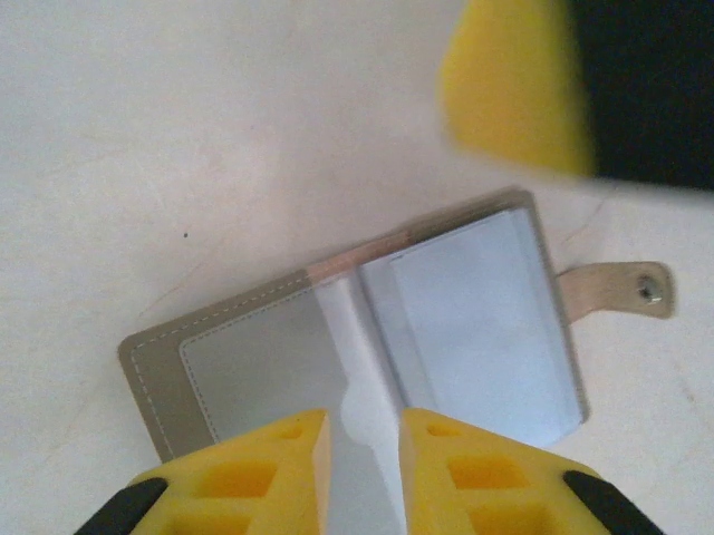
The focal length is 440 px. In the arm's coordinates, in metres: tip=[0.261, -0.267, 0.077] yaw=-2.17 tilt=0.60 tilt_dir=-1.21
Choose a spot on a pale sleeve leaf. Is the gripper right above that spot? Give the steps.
Pale sleeve leaf: pixel (363, 418)
Where the gripper would land: (301, 375)
Offset right in the picture ≈ 0.021 m
Offset up in the picture ≈ -0.017 m
Picture right, in the arm's axes = (cos(yaw), sin(yaw)) = (cos(-2.17), sin(-2.17)) = (-0.564, -0.826)
Picture up, in the arm's axes = (-sin(yaw), cos(yaw)) = (0.826, -0.564)
Move = offset right · picture right + offset up · picture up = 0.021 · (-0.564, -0.826) + (-0.017) · (0.826, -0.564) = (-0.026, -0.008) m
Target = tip + move = (0.261, -0.267) + (-0.026, -0.008) = (0.235, -0.275) m
Distance to move = √((-0.026)² + (-0.008)²) = 0.027 m
Lined up (within 0.02 m)? 0.027 ≥ 0.02, so no
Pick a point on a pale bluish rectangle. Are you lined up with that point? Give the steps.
Pale bluish rectangle: pixel (481, 324)
Where the gripper would land: (301, 375)
Offset right in the picture ≈ 0.072 m
Offset up in the picture ≈ 0.014 m
Picture right, in the arm's axes = (cos(yaw), sin(yaw)) = (cos(-2.17), sin(-2.17)) = (-0.564, -0.826)
Picture up, in the arm's axes = (-sin(yaw), cos(yaw)) = (0.826, -0.564)
Move = offset right · picture right + offset up · picture up = 0.072 · (-0.564, -0.826) + 0.014 · (0.826, -0.564) = (-0.029, -0.067) m
Target = tip + move = (0.261, -0.267) + (-0.029, -0.067) = (0.232, -0.334) m
Distance to move = √((-0.029)² + (-0.067)²) = 0.073 m
Lined up (within 0.02 m)? 0.073 ≥ 0.02, so no
